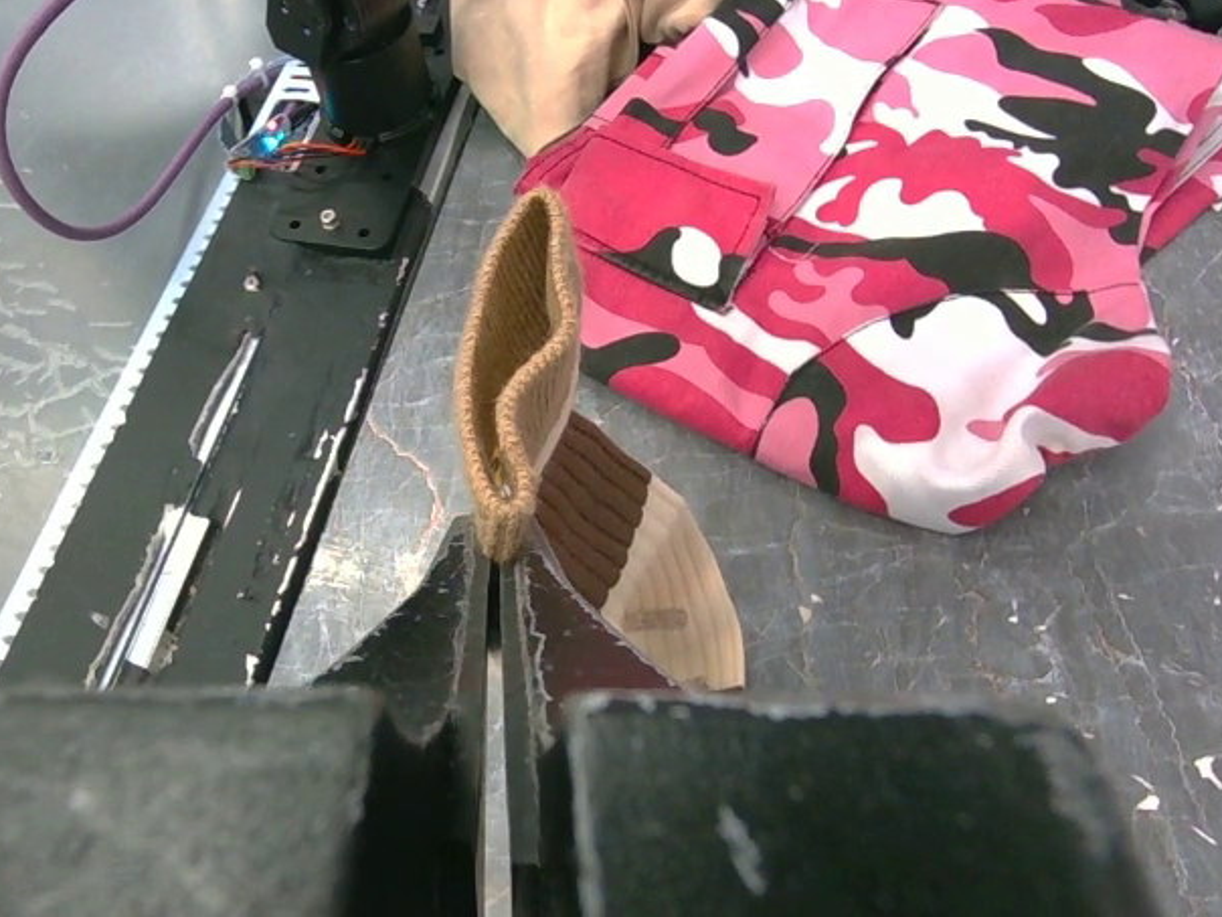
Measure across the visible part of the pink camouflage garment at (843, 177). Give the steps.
Physical size ≈ 25.7 cm
Opposite edges: (631, 78), (1153, 322)
Size in pixels = √((1153 − 631)² + (322 − 78)²) = 576 px
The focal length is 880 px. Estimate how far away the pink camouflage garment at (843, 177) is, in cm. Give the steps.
Distance = focal length × physical size / size in pixels = 880 × 25.7 / 576 = 39.3 cm
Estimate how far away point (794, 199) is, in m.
0.401
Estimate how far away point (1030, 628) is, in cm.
33.7
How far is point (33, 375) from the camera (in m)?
0.454
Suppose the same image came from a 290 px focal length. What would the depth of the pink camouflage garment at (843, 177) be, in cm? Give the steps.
Distance = focal length × physical size / size in pixels = 290 × 25.7 / 576 = 12.9 cm
